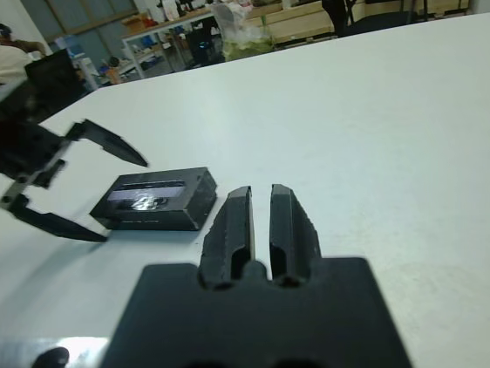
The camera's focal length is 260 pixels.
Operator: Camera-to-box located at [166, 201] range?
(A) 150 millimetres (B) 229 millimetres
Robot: B
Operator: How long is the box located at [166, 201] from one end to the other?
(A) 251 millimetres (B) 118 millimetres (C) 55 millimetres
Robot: B
